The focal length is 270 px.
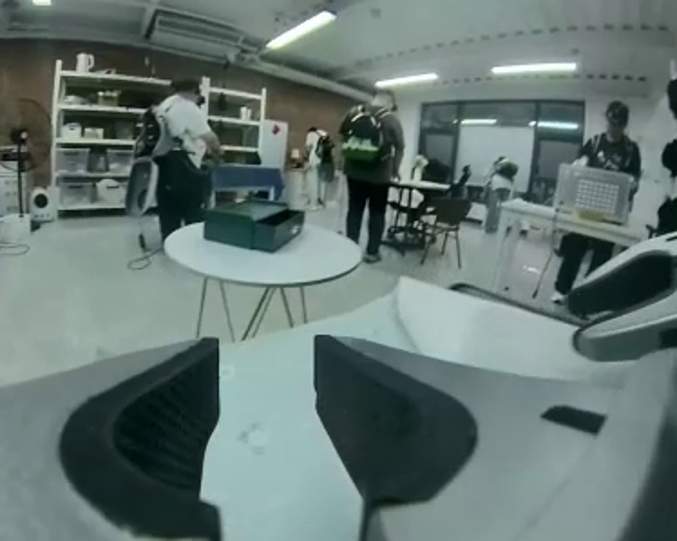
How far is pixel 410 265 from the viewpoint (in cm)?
287.0

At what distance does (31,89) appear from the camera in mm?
1555

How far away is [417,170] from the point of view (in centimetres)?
310.3

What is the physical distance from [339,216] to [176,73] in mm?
3511

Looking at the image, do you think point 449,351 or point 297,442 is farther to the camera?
point 449,351

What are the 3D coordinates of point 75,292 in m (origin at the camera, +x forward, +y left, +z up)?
(1.268, 1.641, -0.244)

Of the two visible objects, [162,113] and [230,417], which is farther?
[162,113]

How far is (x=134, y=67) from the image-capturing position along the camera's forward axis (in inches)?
96.43

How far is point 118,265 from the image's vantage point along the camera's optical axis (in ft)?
5.68

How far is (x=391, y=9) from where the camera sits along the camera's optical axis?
8.163 ft

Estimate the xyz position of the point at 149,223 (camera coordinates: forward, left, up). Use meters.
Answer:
(2.710, 2.230, 0.482)

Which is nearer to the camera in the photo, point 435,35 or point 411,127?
point 435,35

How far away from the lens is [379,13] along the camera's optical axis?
2.58m

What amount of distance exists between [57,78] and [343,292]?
3911 millimetres

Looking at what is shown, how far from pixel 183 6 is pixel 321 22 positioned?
188.2 centimetres

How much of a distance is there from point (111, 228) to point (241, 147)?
7.638ft

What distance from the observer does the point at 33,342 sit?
32.60 inches

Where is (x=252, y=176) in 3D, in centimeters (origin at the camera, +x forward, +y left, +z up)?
(248.4, 83.0, 92.0)

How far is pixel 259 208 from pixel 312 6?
3.48 m

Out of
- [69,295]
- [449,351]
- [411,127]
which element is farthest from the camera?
[411,127]

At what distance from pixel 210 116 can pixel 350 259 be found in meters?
3.70

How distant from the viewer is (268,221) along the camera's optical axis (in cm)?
66.9

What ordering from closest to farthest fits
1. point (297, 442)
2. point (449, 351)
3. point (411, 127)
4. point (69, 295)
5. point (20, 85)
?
point (297, 442), point (449, 351), point (69, 295), point (20, 85), point (411, 127)
